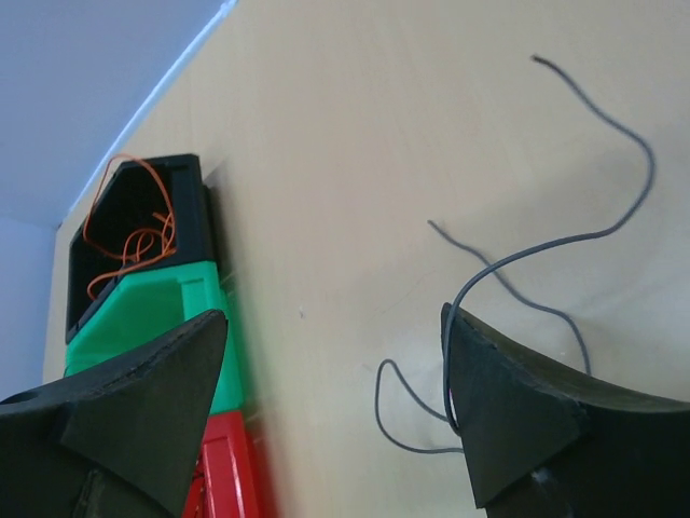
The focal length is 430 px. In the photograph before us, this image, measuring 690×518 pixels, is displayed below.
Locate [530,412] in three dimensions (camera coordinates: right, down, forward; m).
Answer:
(0.034, 0.028, 0.078)

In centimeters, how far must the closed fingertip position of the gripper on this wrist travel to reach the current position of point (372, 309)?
11.1

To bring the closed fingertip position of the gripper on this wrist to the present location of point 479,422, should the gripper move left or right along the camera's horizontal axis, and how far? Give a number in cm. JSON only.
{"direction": "right", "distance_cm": 3.9}

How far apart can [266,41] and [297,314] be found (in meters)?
0.265

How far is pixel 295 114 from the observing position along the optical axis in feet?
1.130

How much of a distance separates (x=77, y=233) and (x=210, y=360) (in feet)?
1.279

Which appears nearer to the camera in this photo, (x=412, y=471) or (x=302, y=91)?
(x=412, y=471)

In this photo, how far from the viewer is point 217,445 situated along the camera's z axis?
0.271m

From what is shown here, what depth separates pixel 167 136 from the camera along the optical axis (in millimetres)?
518

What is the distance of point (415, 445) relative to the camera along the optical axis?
22.4 cm

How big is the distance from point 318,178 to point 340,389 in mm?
148

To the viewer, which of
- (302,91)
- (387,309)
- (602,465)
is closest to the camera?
(602,465)

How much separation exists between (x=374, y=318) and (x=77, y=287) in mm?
333

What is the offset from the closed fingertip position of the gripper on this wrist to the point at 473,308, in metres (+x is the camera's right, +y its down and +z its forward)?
(0.069, 0.004, 0.066)

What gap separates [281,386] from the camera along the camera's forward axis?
0.987ft

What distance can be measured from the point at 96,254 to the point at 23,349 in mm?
459

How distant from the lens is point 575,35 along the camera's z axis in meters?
0.203

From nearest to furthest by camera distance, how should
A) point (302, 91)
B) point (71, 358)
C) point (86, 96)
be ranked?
1. point (302, 91)
2. point (71, 358)
3. point (86, 96)

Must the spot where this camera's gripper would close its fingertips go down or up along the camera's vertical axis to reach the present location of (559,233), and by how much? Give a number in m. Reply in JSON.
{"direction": "up", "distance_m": 0.032}

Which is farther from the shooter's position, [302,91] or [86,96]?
[86,96]

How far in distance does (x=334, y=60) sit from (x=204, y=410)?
11.04 inches

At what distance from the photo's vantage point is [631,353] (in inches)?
6.57

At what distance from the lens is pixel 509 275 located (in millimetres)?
205

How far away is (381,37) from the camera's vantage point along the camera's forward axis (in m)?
0.294

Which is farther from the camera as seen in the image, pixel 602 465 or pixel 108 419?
pixel 108 419

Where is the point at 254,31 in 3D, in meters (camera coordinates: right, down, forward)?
(-0.091, -0.227, 0.417)

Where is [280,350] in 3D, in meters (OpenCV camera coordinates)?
(-0.048, 0.064, 0.307)
